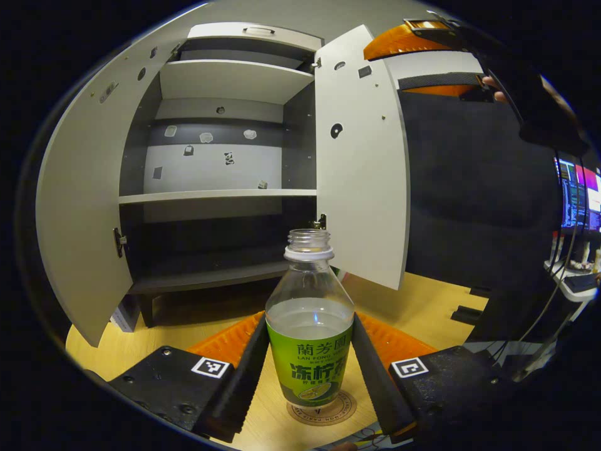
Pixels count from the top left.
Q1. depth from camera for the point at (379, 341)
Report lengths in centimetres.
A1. About 9.2 cm from the camera.

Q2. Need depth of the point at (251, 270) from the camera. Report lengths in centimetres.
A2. I'd say 46.5 cm.

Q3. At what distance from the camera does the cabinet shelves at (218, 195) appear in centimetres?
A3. It's about 36.3 cm away.

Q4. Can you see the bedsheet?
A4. No

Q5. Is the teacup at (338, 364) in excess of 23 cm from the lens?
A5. I can't see the teacup here.

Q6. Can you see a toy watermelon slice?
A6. No

